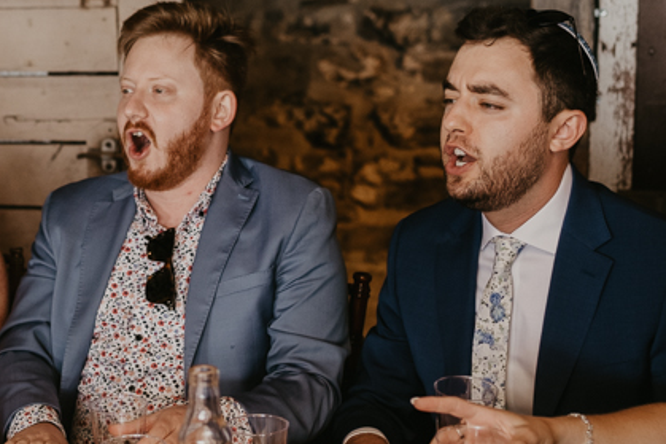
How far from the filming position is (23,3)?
3.04m

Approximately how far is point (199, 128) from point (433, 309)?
0.67 m

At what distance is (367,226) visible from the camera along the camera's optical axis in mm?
5466

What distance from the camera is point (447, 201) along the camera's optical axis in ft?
7.25

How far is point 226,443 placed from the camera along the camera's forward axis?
1189 mm

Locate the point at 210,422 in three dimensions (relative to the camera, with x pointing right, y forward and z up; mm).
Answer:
(-153, 1188, -251)

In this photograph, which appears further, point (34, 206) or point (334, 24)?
point (334, 24)

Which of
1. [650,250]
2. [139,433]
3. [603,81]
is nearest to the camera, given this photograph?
[139,433]

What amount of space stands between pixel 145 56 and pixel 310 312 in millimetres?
702

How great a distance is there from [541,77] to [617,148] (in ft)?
3.62

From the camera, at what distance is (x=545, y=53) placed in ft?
6.63

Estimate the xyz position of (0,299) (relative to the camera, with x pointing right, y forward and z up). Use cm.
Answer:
(-81, 228, -19)

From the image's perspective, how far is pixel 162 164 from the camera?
218cm

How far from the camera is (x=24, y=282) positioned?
224cm

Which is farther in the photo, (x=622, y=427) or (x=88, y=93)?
(x=88, y=93)

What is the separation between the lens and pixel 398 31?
5.31 metres

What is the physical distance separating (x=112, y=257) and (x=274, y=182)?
424 millimetres

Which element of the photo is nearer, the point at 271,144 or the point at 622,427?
the point at 622,427

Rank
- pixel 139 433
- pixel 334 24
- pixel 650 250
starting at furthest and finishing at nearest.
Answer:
pixel 334 24 → pixel 650 250 → pixel 139 433

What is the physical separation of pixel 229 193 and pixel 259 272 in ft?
0.70

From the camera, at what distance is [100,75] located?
305cm

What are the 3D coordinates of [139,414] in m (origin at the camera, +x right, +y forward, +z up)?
(-0.34, 1.66, -0.34)

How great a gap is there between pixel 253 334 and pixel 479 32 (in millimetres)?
821
